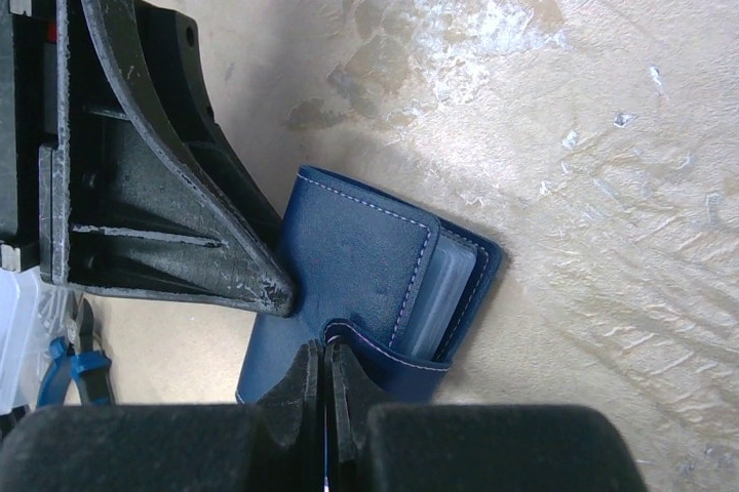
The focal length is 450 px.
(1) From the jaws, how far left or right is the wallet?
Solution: Roughly 22 millimetres right for the wallet.
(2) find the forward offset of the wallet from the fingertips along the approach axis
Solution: Looks like 16 millimetres.
